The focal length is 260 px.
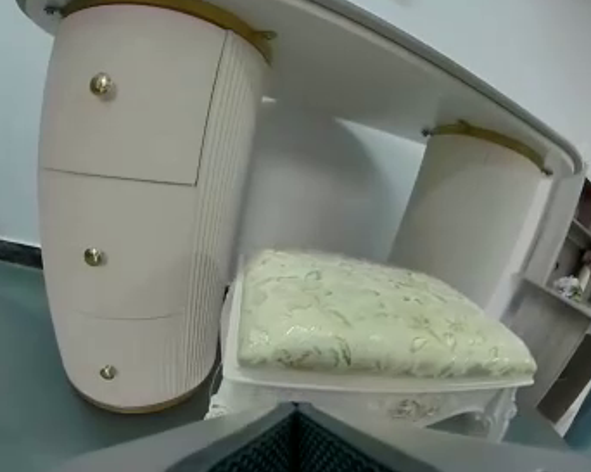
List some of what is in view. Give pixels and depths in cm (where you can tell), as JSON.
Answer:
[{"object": "table", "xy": [305, 28]}, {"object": "stool", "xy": [375, 317], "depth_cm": 21.6}]

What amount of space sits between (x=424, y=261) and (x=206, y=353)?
19.52 inches

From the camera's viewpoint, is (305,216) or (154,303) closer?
(154,303)

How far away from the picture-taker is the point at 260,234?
84.8 cm

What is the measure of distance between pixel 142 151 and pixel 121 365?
0.342 meters

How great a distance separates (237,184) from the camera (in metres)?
0.443

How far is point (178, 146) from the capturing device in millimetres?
321

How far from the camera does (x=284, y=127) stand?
2.483ft

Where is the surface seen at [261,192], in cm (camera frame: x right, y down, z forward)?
(-10.4, -13.6, 81.4)

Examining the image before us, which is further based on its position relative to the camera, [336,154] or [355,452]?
[336,154]

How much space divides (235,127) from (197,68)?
0.104m

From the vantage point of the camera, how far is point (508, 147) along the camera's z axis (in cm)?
42.6

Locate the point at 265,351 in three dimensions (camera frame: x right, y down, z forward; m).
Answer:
(-0.020, 0.077, 0.162)

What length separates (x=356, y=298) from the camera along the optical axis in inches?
9.56

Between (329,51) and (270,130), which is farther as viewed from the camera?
(270,130)

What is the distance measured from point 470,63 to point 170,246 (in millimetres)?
509

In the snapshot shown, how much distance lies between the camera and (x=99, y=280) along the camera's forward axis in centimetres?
31.2

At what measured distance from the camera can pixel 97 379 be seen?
34.9cm
